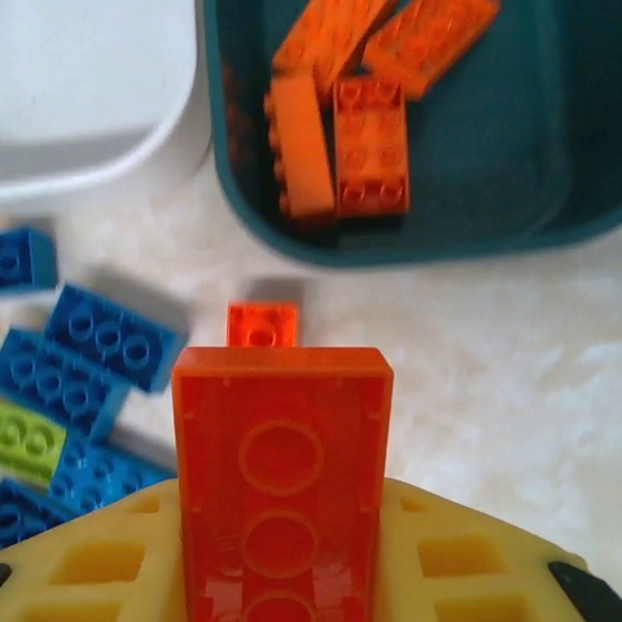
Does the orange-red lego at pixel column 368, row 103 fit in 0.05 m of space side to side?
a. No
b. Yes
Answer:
b
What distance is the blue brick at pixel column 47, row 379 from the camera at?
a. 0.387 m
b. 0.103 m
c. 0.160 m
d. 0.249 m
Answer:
d
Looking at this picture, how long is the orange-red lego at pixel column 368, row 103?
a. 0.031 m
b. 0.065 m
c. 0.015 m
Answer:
b
